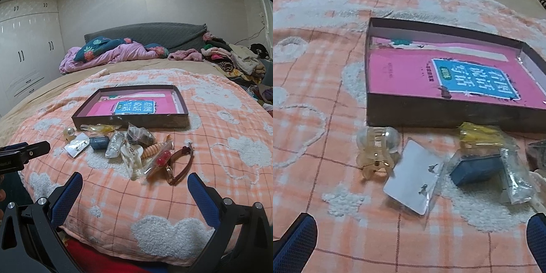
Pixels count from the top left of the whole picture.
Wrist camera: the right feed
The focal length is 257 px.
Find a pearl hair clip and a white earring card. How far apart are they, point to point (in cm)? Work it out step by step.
Pearl hair clip: pixel (377, 148), depth ≈ 21.0 cm
White earring card: pixel (416, 181), depth ≈ 21.8 cm
Difference in the image plane ≈ 4.3 cm
Depth difference = 21.8 − 21.0 = 0.8 cm
Total distance = √(difference in the image plane² + depth difference²) = √(4.3² + 0.8²) = 4.4 cm
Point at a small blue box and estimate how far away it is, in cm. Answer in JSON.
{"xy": [477, 169], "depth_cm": 22.2}
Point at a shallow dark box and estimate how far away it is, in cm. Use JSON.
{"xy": [460, 117], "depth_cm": 27.1}
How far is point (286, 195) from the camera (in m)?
0.192
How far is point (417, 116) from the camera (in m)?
0.260
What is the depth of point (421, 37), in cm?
41.9
